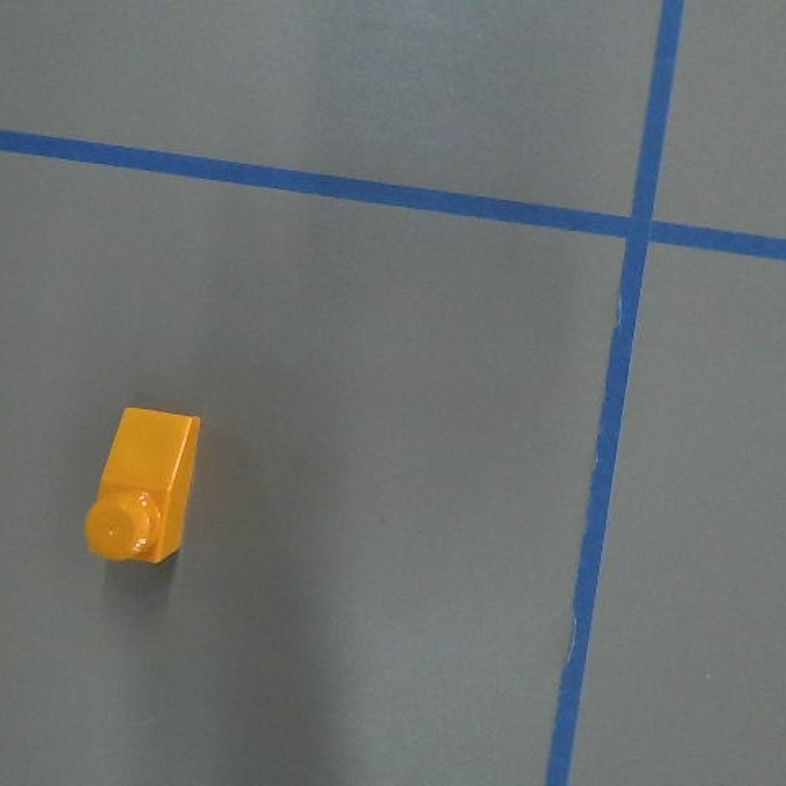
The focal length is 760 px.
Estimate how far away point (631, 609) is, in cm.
35.3
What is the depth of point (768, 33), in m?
0.358
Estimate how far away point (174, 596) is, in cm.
35.8
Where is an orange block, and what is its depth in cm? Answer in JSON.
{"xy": [136, 519], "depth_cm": 30.7}
